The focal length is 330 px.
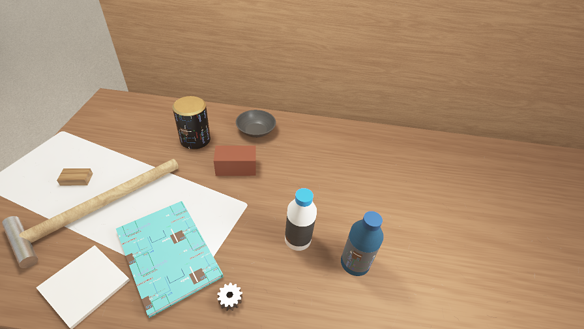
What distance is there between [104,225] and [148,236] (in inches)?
3.90

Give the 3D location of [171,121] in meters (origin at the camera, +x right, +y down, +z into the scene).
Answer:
(-0.319, -0.113, 0.884)

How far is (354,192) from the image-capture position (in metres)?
0.754

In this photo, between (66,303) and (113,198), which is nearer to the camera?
(66,303)

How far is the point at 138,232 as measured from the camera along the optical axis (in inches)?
24.85

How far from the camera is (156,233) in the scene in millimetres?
632

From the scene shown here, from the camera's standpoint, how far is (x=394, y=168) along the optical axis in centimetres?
81.8

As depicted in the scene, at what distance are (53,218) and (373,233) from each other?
0.584 m

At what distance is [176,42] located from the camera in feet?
3.260

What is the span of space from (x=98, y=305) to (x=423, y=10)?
95.1 centimetres

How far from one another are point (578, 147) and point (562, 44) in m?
0.409

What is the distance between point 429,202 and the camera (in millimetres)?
748

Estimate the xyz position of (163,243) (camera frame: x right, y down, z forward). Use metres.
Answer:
(-0.237, 0.147, 0.617)

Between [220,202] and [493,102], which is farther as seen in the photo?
[493,102]

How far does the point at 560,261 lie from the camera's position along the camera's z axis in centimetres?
66.3

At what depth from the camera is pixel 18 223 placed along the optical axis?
0.616m

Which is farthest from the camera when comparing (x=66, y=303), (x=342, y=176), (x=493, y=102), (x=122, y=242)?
(x=493, y=102)
